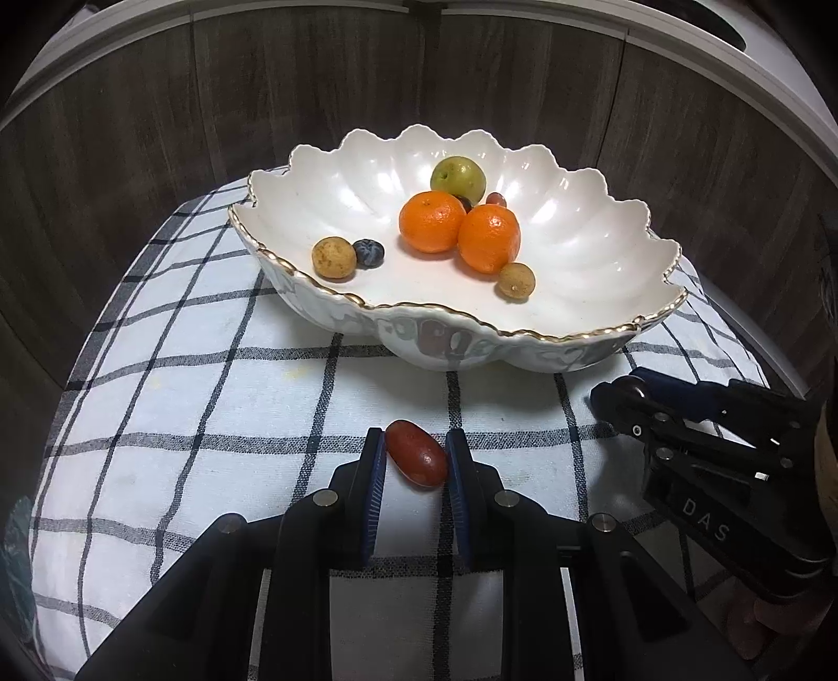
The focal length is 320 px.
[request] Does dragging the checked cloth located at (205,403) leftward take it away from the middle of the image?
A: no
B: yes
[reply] B
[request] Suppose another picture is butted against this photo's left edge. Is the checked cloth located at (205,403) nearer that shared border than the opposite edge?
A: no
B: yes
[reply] B
